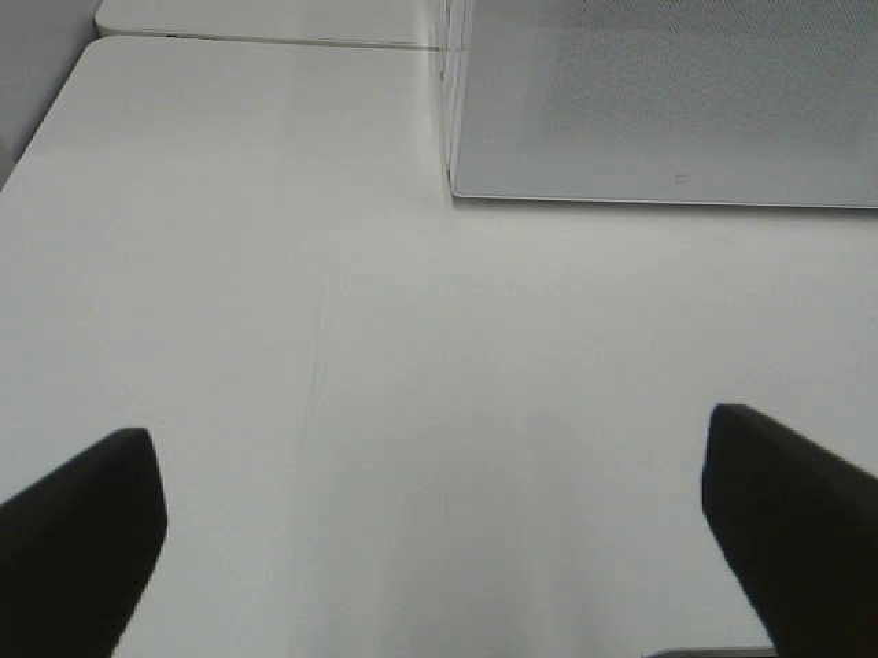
remaining stroke from the jaw tips to the microwave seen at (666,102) (centimeters) = 37.4
horizontal and vertical fingertip correction for the microwave (centimeters) = right 16.0 / up 3.4
